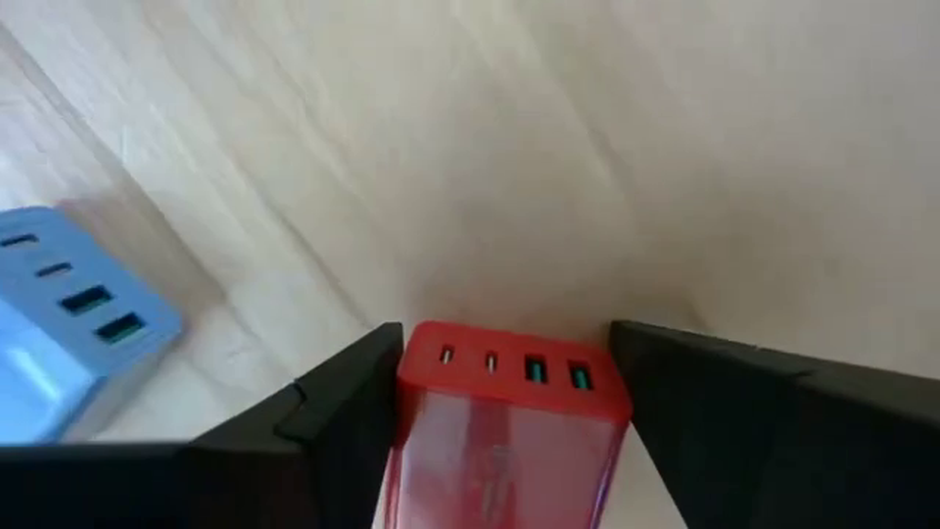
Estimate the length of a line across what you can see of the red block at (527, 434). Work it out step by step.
True size ≈ 4.1 cm
Endpoints: (398, 423), (620, 442)
Size in pixels = √((620 − 398)² + (442 − 423)²) = 223 px
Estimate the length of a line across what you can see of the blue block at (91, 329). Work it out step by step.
True size ≈ 4.8 cm
Endpoints: (91, 237), (91, 434)
Size in pixels = 434 − 237 = 197 px
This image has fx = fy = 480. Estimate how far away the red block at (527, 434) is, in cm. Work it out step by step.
Distance = focal length × true size ÷ size in pixels = 480 × 4.1 ÷ 223 = 8.8 cm
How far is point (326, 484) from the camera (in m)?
0.063
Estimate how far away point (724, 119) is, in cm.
9.2
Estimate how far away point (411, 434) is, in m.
0.087
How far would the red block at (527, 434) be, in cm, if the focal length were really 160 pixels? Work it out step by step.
Distance = focal length × true size ÷ size in pixels = 160 × 4.1 ÷ 223 = 2.9 cm
